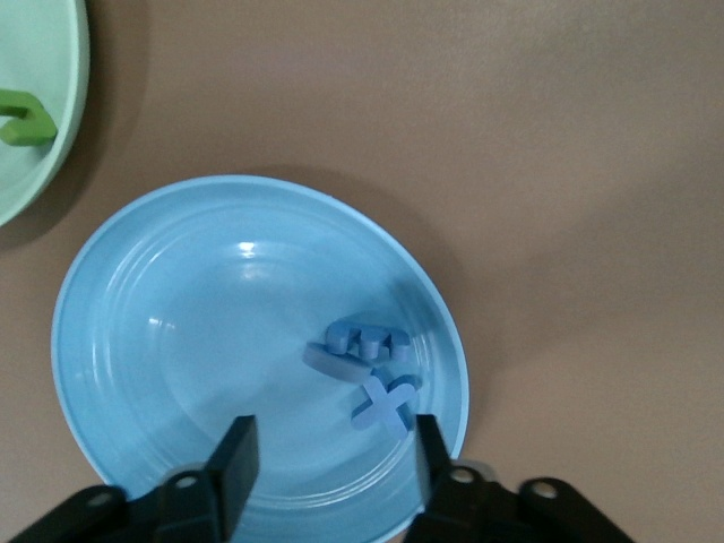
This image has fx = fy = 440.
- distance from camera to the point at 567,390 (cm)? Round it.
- 21 cm
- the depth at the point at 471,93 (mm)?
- 183 mm
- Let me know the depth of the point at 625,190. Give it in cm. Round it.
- 18 cm
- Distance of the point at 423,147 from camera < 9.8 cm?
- no
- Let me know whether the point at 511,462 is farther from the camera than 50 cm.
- no
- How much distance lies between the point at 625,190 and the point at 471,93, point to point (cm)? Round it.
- 8 cm
